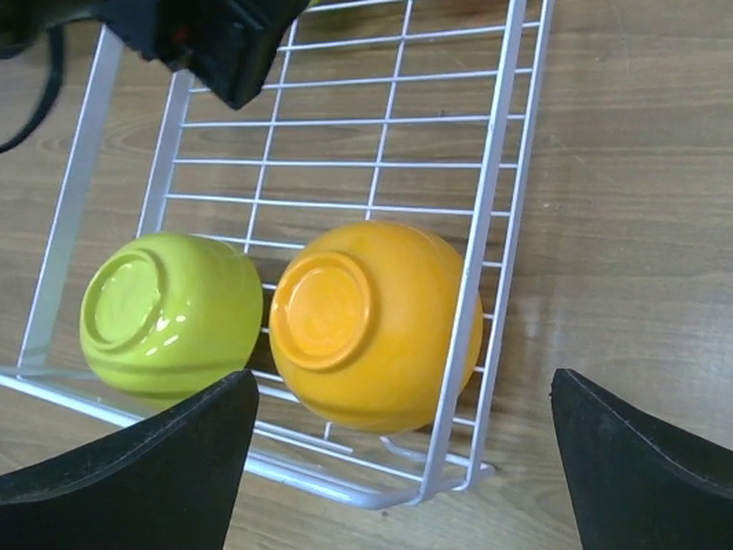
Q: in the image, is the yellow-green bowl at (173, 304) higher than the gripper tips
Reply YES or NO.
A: YES
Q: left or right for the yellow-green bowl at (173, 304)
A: left
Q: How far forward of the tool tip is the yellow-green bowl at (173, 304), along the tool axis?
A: 4.1 in
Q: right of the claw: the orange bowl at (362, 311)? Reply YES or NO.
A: NO
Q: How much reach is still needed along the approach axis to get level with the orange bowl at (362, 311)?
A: 2.6 in
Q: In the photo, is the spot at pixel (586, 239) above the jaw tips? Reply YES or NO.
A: YES
